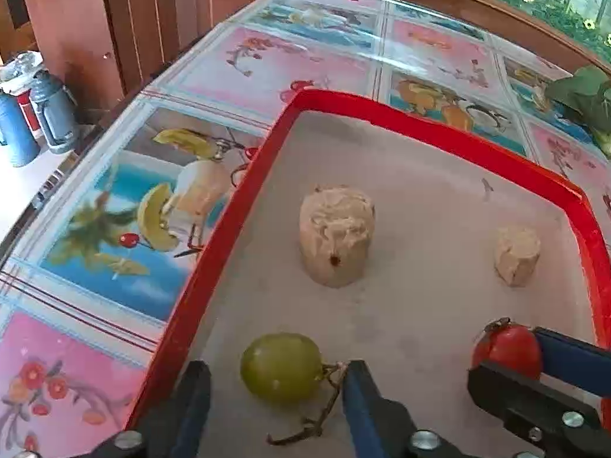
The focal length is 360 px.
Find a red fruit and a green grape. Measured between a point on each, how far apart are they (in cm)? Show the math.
Red fruit: pixel (507, 343), depth ≈ 11.3 cm
Green grape: pixel (281, 366), depth ≈ 11.2 cm
Offset across the image ≈ 8.4 cm
Depth offset = 11.3 − 11.2 = 0.1 cm
Total distance = √(offset across the image² + depth offset²) = √(8.4² + 0.1²) = 8.4 cm
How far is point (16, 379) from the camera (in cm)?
11.5
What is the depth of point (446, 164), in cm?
19.2
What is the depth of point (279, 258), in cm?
15.5
